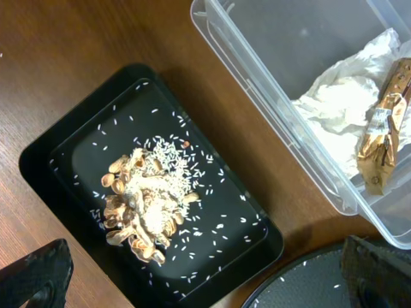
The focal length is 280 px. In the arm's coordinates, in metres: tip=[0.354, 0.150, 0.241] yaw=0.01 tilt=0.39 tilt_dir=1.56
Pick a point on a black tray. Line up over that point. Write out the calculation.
Black tray: pixel (71, 157)
Going straight down, the gripper lands at: (206, 168)
Offset right in the image ≈ -0.164 m
Offset up in the image ≈ 0.012 m
Image right, in the arm's axes = (cos(yaw), sin(yaw)) = (cos(0.01), sin(0.01)) = (1.000, 0.010)
Image up, in the arm's axes = (-sin(yaw), cos(yaw)) = (-0.010, 1.000)
Move = offset right * image right + offset up * image up = -0.164 * (1.000, 0.010) + 0.012 * (-0.010, 1.000) = (-0.164, 0.010) m
New position = tip + move = (0.354, 0.150) + (-0.164, 0.010) = (0.190, 0.160) m
Distance to move = sqrt((-0.164)^2 + 0.010^2) = 0.164 m
Lined up already (within 0.02 m)? 0.164 >= 0.02, so no
